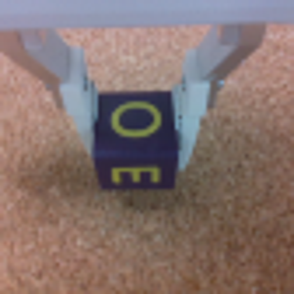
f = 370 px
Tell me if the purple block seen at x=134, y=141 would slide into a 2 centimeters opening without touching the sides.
no
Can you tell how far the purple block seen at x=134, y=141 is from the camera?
16.3 centimeters, roughly.
